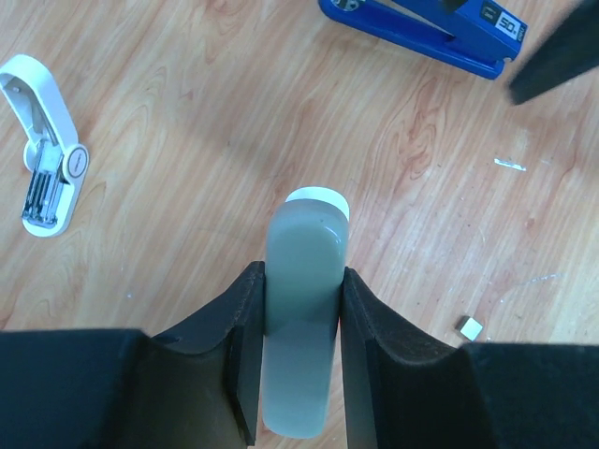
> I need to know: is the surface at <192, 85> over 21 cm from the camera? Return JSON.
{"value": true}
